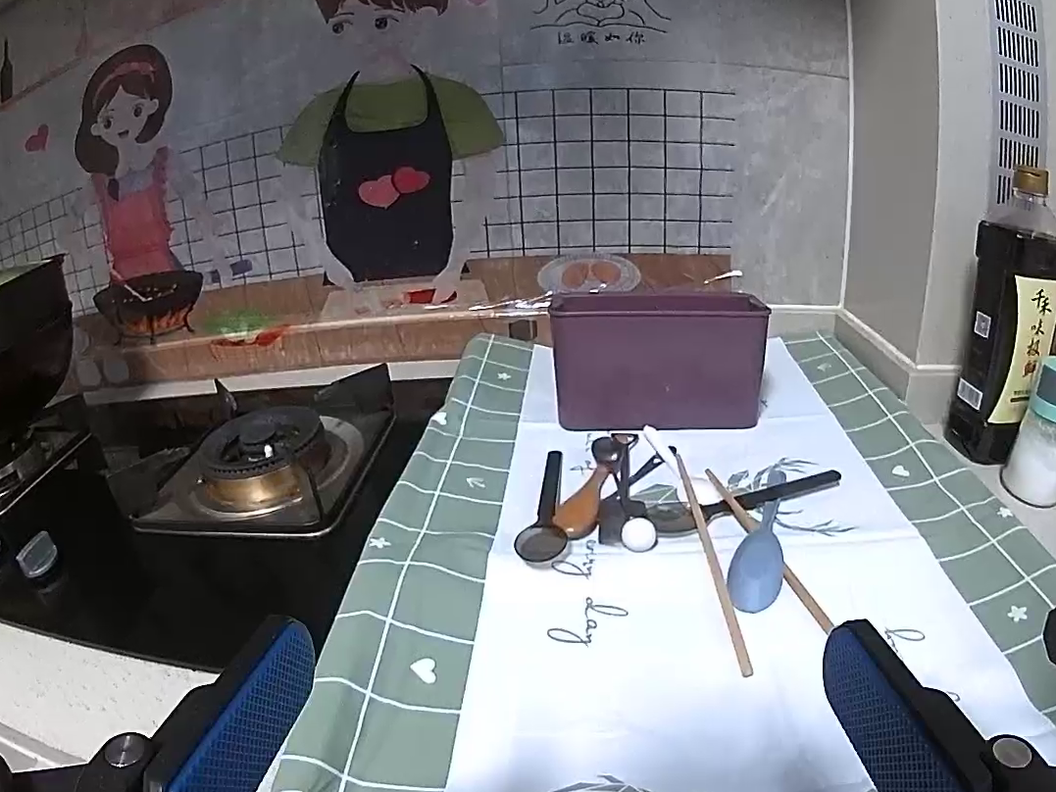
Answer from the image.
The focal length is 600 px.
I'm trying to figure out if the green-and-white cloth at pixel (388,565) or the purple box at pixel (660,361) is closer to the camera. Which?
The green-and-white cloth.

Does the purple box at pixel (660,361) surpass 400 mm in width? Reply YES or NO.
NO.

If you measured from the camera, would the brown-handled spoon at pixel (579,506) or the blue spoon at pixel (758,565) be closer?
The blue spoon.

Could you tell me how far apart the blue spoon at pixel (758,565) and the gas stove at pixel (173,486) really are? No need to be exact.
About 486 mm.

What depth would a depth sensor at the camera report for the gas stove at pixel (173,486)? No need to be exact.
About 460 mm.

